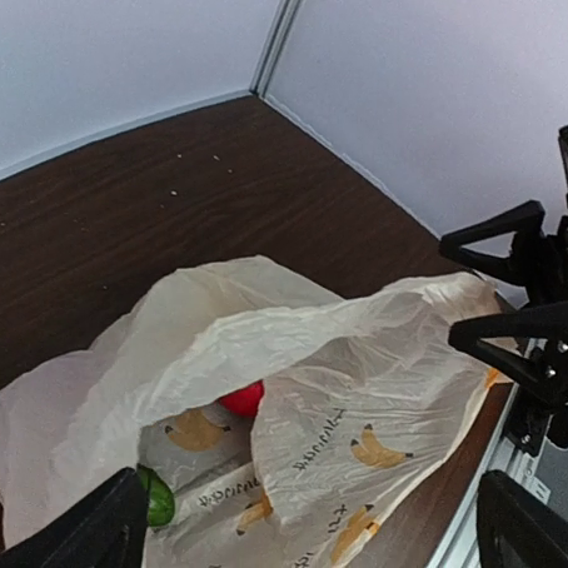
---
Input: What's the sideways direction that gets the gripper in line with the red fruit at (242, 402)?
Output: left
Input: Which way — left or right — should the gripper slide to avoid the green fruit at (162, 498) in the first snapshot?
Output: right
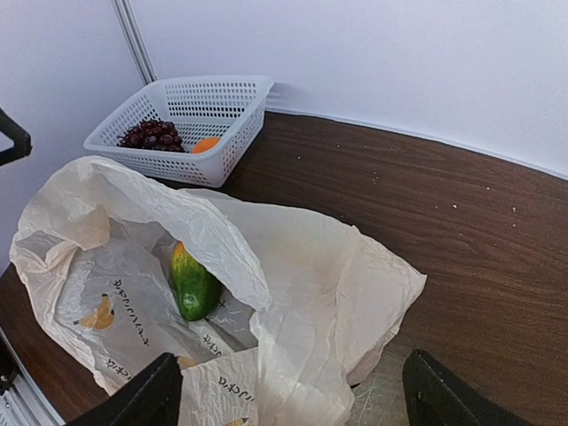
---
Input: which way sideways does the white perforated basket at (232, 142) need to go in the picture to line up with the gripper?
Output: right
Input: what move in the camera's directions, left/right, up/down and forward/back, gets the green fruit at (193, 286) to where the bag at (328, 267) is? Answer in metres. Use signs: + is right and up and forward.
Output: (0.149, 0.038, -0.070)
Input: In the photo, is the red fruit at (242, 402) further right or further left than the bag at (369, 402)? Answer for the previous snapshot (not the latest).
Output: left
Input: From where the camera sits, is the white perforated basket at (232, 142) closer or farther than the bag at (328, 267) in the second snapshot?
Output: farther
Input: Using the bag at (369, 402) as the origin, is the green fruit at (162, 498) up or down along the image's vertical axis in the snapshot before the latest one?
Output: down
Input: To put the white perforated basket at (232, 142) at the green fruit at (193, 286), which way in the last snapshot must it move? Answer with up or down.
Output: down
